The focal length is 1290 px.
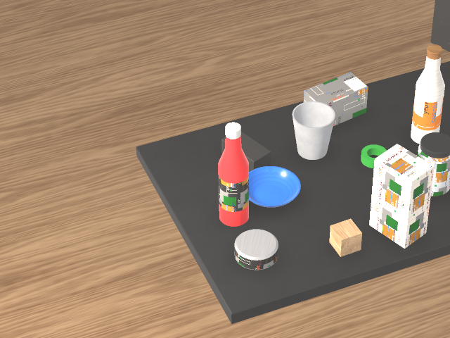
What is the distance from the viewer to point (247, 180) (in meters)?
2.519

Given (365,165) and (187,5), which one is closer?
(365,165)

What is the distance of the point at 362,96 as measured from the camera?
9.203 feet

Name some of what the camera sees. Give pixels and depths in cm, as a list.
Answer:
- bottle [233,179]: 249.4 cm

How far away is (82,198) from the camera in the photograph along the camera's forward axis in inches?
141.14

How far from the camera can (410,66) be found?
4025 millimetres

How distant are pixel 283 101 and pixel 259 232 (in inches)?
56.30

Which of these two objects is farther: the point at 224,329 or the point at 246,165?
the point at 224,329

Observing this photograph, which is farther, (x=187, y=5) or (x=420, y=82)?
(x=187, y=5)

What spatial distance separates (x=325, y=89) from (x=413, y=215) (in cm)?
43.2

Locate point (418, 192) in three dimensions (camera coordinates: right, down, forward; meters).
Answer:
(0.368, 0.045, 2.445)

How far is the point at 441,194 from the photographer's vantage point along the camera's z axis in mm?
2627

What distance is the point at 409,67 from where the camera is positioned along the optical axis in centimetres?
402.0

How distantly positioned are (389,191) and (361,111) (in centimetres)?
39.9

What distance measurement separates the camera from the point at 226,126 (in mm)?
2448

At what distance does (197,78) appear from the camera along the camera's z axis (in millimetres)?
3993

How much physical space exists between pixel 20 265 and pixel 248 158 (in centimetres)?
96.6

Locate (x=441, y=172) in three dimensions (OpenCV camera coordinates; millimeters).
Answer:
(435, 6, 2585)
